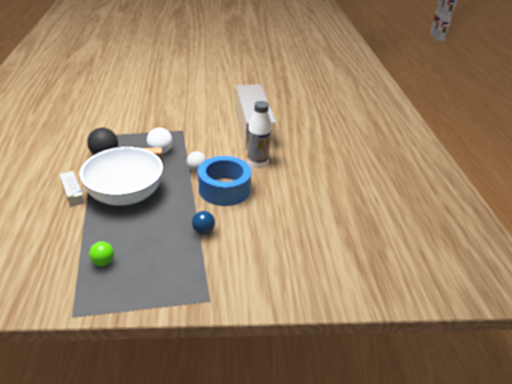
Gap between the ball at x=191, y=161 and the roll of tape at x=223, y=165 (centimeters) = 1.5
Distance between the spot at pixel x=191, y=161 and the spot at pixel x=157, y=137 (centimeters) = 10.3
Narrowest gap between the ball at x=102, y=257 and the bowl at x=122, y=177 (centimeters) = 9.9
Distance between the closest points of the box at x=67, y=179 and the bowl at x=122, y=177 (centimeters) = 1.3
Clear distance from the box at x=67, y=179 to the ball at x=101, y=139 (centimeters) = 7.0
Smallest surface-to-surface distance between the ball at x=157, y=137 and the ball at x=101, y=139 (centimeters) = 6.2
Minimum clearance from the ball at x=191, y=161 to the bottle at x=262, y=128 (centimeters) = 9.2
